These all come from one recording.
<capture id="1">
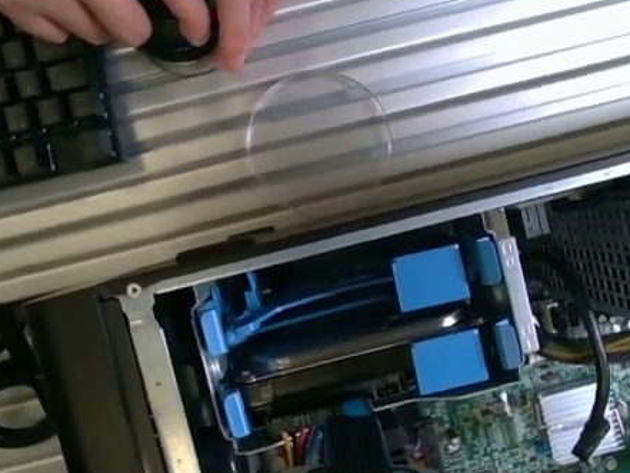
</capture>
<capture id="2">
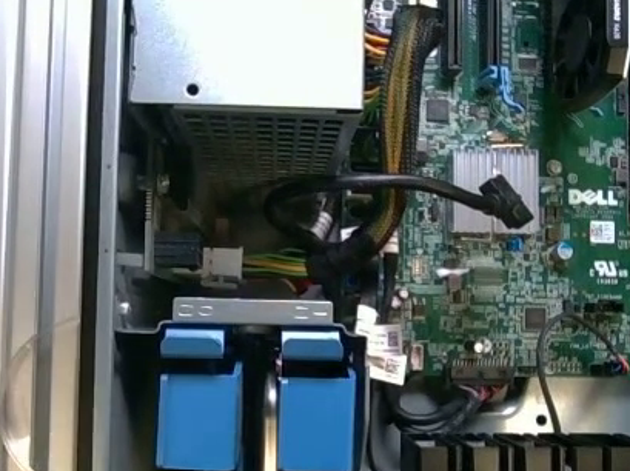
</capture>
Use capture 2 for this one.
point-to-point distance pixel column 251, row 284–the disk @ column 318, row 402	3.4 inches
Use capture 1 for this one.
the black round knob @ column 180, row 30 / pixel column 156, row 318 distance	7.4 inches
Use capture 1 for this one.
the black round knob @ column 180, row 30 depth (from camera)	12.4 inches
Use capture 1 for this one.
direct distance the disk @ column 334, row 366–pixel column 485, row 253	2.8 inches
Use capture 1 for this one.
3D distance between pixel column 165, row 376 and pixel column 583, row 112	12.6 inches
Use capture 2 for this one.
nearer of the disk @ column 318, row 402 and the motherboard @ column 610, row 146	The disk
